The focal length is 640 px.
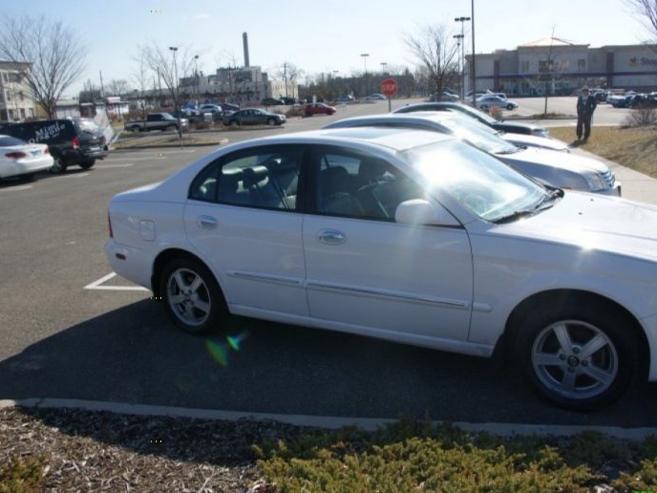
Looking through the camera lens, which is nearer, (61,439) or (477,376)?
(61,439)

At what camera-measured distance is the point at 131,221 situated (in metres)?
5.44

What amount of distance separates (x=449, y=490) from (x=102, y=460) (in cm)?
180

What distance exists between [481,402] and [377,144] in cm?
190

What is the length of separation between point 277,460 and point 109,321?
315cm

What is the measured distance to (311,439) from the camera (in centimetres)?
340

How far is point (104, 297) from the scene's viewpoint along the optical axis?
6.52 metres

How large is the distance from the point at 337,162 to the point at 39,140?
1813 cm

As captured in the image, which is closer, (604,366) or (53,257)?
(604,366)

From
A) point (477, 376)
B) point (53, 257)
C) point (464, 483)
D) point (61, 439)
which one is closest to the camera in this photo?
point (464, 483)

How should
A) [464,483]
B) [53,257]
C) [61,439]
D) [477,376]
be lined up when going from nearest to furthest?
[464,483]
[61,439]
[477,376]
[53,257]

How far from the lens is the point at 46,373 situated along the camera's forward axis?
4.78 meters

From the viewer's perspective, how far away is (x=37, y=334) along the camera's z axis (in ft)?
18.3

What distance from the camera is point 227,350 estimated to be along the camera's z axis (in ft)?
16.5

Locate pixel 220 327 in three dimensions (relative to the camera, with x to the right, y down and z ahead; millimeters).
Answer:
(-876, 653, 5204)

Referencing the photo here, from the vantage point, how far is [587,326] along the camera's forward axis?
12.1 feet

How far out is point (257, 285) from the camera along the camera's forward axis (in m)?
4.80

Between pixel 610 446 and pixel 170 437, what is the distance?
2335 millimetres

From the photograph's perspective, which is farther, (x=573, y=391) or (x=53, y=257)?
(x=53, y=257)

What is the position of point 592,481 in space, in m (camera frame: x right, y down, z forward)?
(1.23, 1.10, 2.96)

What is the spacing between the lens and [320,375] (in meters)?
4.49

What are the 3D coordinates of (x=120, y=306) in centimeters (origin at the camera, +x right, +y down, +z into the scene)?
(-200, 57, 621)

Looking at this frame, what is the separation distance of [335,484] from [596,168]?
23.5 feet
